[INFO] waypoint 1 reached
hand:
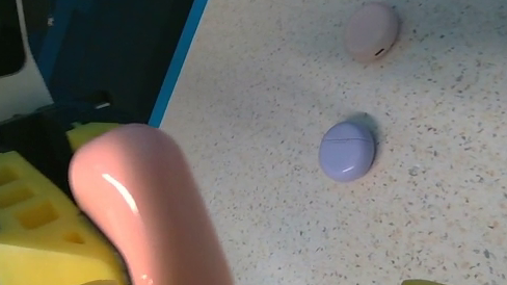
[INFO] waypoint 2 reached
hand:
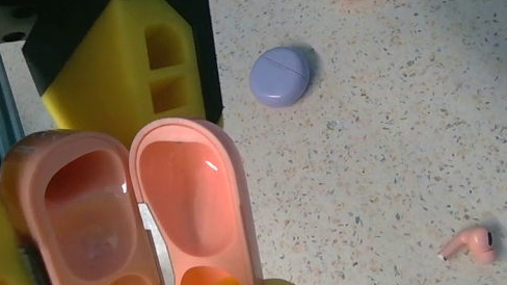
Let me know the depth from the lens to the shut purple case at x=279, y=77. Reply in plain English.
The shut purple case at x=279, y=77 appears at a camera distance of 31.3 centimetres.
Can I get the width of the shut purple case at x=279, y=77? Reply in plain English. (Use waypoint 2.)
The real-world width of the shut purple case at x=279, y=77 is close to 5.0 centimetres.
